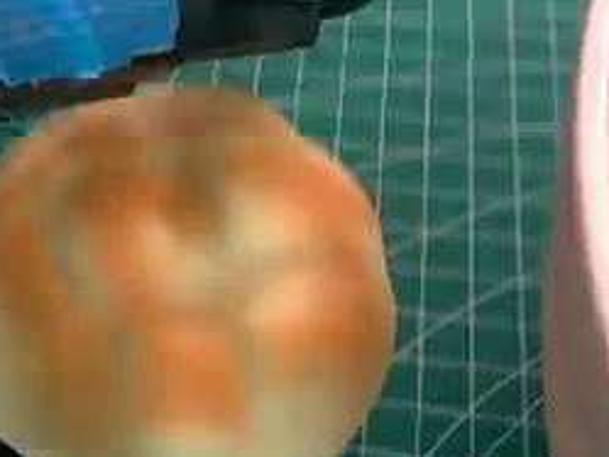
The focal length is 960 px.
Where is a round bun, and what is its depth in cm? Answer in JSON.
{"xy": [172, 311], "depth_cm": 13.6}
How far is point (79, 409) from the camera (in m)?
0.138
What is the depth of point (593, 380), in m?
0.084
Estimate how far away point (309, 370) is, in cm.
13.8
